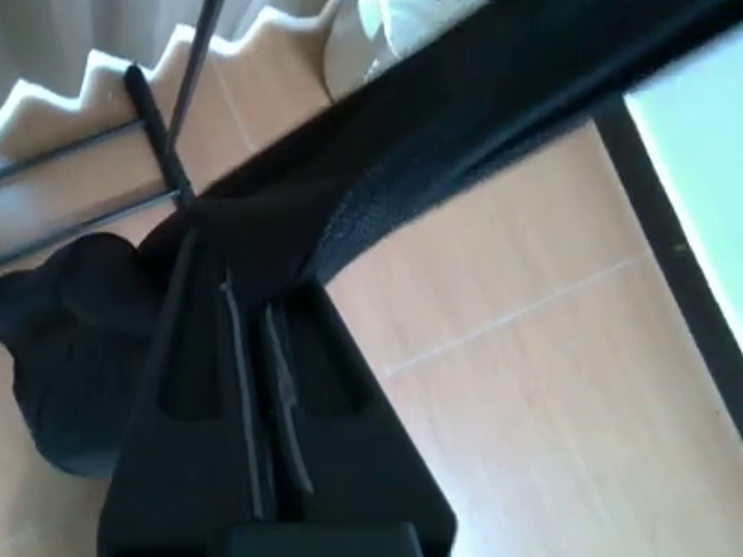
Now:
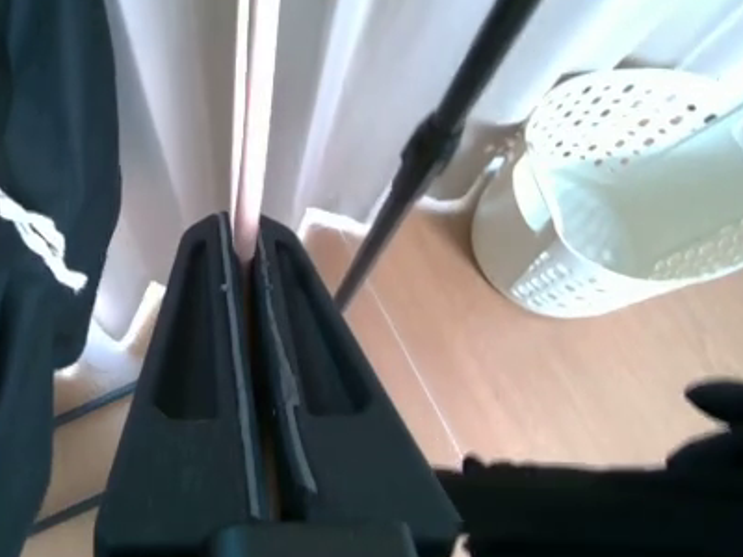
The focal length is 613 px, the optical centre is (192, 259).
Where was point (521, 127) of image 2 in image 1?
out of view
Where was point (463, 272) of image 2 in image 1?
[313, 92]
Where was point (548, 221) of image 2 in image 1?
[380, 29]
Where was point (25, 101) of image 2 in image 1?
out of view
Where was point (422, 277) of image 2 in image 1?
[275, 92]
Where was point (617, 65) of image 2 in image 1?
out of view
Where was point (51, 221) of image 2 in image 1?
out of view
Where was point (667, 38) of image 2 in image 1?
out of view
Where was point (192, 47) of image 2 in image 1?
out of view
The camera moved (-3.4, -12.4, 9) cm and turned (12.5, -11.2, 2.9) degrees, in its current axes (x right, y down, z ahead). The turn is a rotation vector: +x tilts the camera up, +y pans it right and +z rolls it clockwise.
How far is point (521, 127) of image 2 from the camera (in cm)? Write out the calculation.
Match in image 1: out of view, so can't triangulate
Depth by eye ≈ 96.6 cm
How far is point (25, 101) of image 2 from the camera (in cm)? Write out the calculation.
Match in image 1: out of view, so can't triangulate
Depth by eye ≈ 37.1 cm
